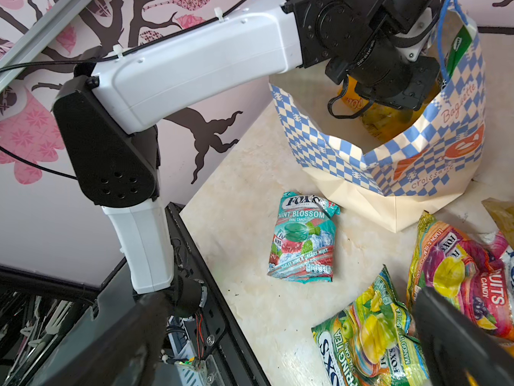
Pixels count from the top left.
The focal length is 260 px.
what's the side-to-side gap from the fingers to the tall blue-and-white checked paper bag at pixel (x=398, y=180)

13.3 cm right or so.

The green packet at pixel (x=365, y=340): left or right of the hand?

Right!

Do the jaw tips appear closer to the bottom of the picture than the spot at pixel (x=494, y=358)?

No.

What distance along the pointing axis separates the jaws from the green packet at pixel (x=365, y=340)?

Looks like 11.8 cm.

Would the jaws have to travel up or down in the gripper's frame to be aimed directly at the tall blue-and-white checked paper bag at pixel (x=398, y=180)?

Move the gripper down.

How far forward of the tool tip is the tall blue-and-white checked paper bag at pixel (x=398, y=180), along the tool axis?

20.0 cm in the pointing direction.

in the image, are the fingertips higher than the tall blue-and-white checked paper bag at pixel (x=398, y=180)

No.

